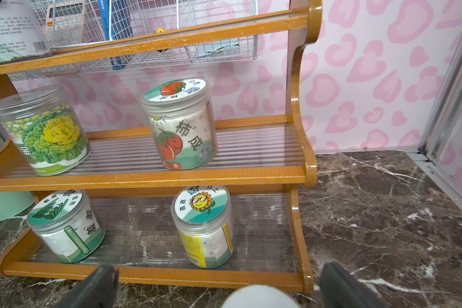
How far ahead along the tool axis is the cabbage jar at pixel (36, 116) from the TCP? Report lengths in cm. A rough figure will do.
20
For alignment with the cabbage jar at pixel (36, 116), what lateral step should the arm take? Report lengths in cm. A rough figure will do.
23 to the left
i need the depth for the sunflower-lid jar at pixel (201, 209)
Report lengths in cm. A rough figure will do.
29
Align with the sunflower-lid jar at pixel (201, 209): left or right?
left
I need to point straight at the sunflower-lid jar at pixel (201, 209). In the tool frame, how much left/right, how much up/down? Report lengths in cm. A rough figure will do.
2 to the left / 10 down
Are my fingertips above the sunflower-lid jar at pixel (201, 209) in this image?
no
